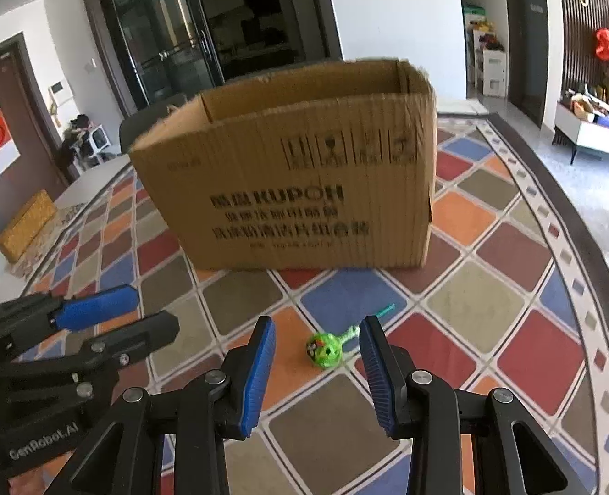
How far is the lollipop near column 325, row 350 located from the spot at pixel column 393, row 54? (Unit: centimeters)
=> The distance is about 135.9 cm.
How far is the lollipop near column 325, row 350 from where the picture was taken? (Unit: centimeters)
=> 17.7 cm from the camera.
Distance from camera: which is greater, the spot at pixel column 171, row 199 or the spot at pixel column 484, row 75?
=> The spot at pixel column 484, row 75 is deeper.
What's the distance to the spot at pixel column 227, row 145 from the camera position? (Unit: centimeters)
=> Looks like 17.1 cm.
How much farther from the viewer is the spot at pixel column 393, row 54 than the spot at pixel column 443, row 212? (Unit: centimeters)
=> by 77.2 cm
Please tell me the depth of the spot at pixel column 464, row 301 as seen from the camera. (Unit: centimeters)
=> The depth is 19.9 cm.
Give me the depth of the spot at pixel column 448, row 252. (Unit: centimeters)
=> It's about 23.6 cm away.
